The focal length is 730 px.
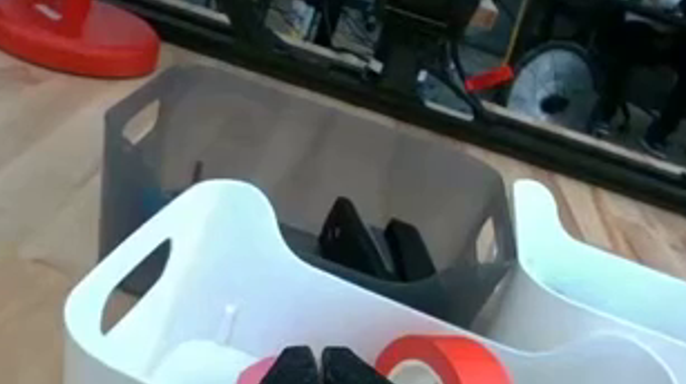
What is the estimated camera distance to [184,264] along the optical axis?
0.287 m

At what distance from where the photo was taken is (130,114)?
0.354m

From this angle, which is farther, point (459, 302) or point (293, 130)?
point (293, 130)

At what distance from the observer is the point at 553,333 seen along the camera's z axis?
1.012 ft

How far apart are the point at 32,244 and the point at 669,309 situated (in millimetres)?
357

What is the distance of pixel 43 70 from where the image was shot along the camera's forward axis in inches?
22.17

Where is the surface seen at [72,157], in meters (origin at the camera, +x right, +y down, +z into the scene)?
(-0.172, -0.022, 0.450)

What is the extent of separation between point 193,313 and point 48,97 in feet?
0.949

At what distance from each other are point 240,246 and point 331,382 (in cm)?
22.3

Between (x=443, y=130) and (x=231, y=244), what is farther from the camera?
(x=443, y=130)

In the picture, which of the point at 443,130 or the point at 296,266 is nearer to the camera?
the point at 296,266

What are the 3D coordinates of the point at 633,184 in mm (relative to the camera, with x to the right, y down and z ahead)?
(285, -6, 756)

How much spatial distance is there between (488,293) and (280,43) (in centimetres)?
47.6

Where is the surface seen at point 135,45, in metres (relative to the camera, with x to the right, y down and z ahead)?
(-0.177, -0.124, 0.615)

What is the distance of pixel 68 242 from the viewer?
0.365 m

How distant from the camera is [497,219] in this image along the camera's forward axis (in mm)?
389

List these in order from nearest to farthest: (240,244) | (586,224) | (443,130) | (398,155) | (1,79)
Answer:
(240,244)
(398,155)
(1,79)
(586,224)
(443,130)

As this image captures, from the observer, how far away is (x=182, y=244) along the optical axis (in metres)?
0.281

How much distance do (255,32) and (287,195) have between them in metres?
0.330

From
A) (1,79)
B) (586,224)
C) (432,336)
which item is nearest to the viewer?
(432,336)

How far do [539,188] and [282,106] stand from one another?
0.154m

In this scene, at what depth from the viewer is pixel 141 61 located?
24.30 inches

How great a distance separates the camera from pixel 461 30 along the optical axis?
712 mm
